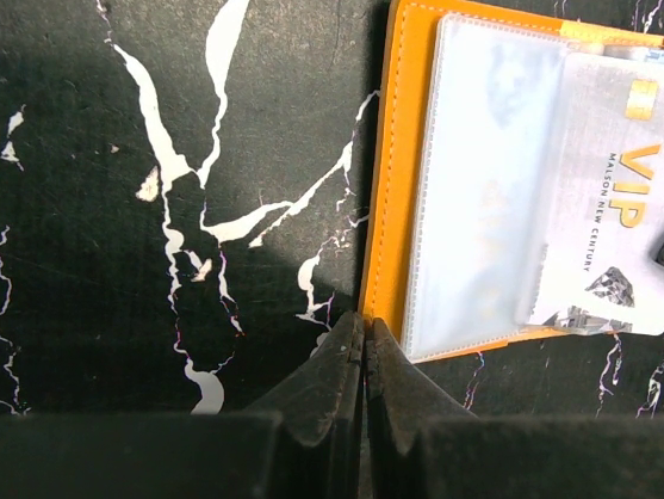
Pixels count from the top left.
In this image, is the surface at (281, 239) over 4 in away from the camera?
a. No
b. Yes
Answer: b.
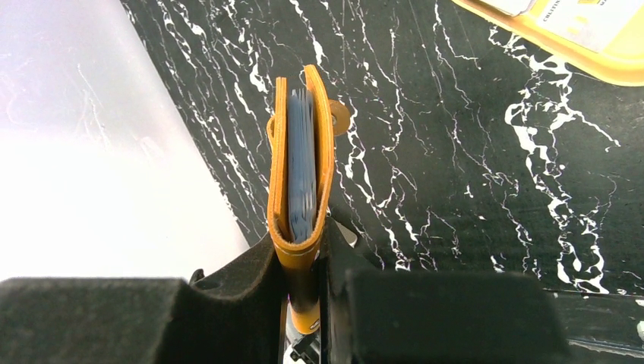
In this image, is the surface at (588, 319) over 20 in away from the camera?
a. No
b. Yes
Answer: a.
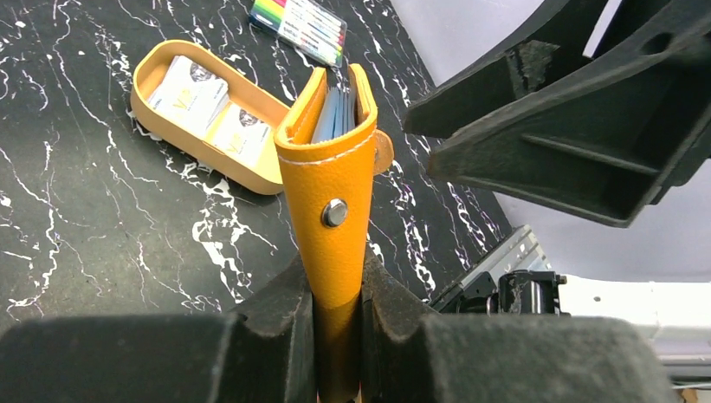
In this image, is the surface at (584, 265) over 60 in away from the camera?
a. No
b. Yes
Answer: a.
